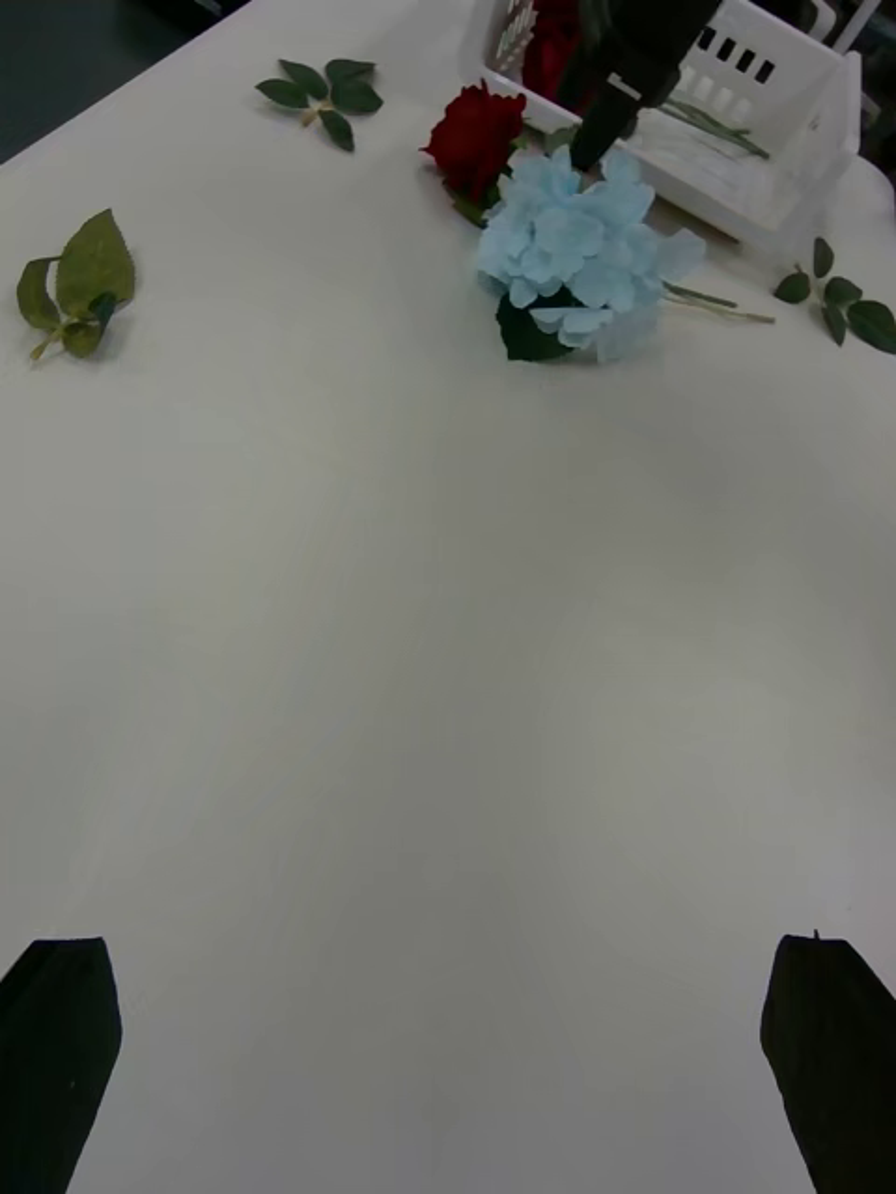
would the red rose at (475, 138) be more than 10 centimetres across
no

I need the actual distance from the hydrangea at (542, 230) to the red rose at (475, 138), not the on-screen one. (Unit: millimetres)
149 millimetres

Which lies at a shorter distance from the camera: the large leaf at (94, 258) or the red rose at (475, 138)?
the large leaf

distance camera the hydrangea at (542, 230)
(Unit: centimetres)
51.6 centimetres

